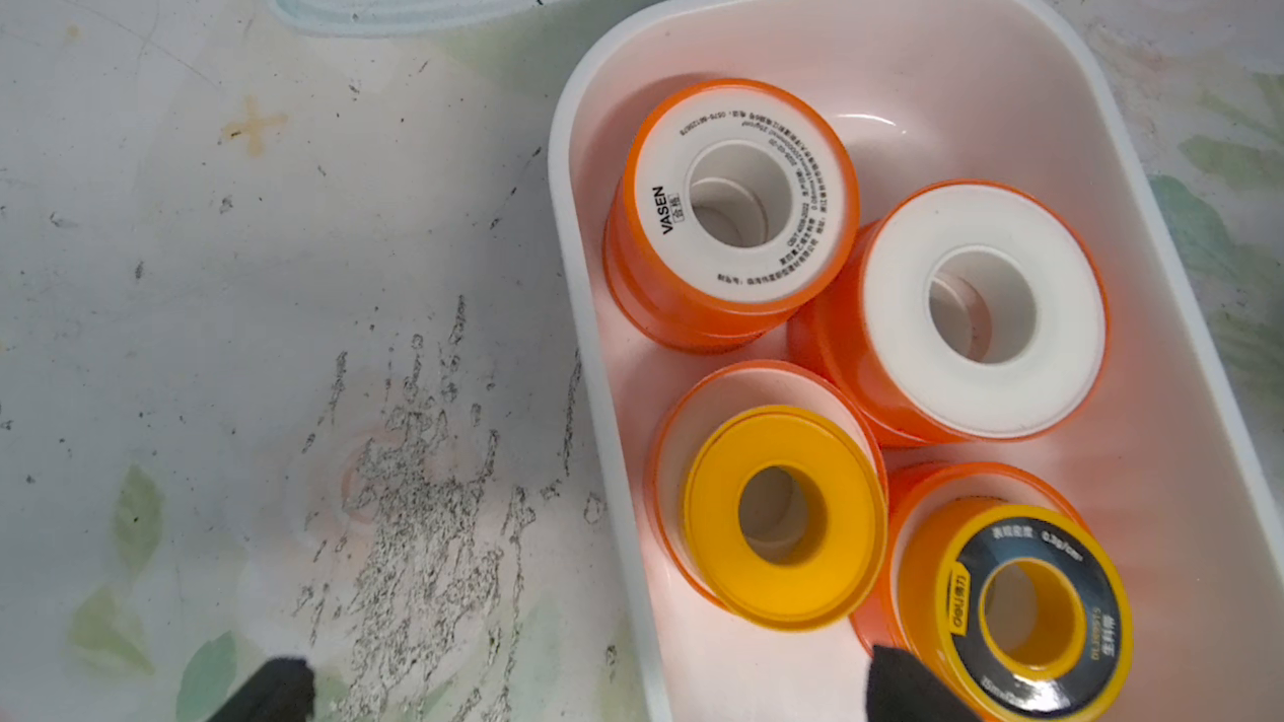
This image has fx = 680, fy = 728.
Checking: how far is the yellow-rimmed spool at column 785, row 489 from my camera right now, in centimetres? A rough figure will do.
approximately 21 centimetres

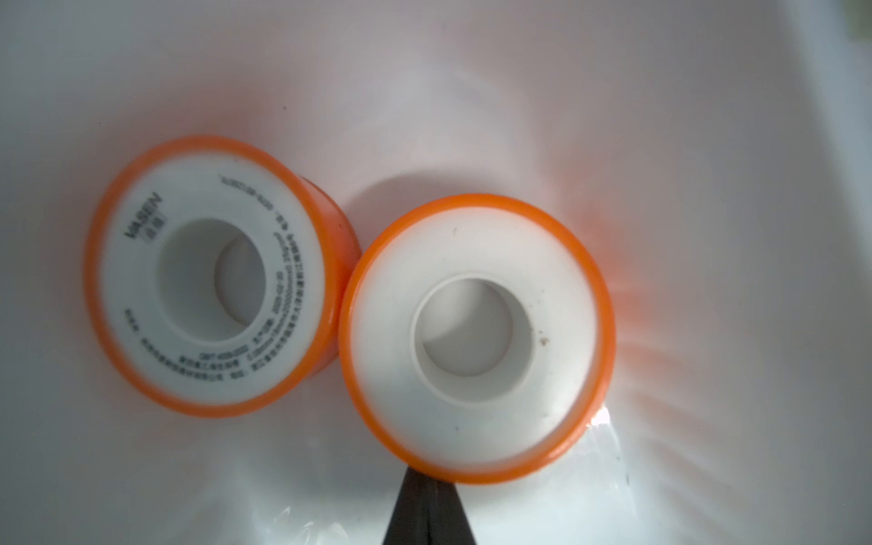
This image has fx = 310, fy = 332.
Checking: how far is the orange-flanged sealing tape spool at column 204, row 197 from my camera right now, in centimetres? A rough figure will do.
approximately 8 centimetres

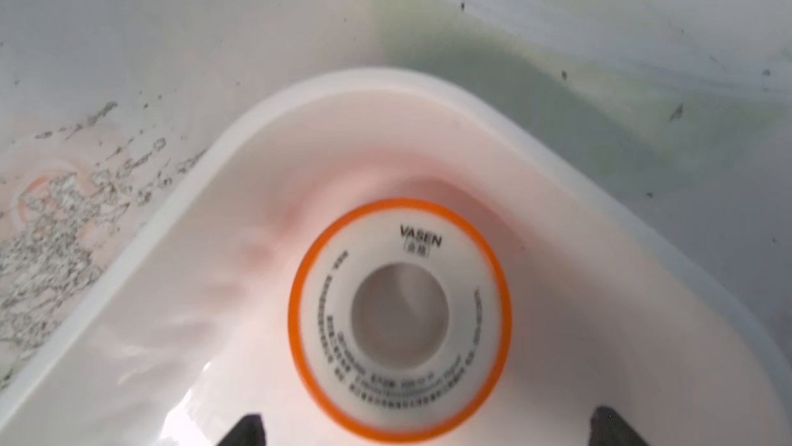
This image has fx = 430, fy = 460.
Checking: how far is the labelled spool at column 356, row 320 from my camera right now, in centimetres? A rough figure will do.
approximately 14 centimetres

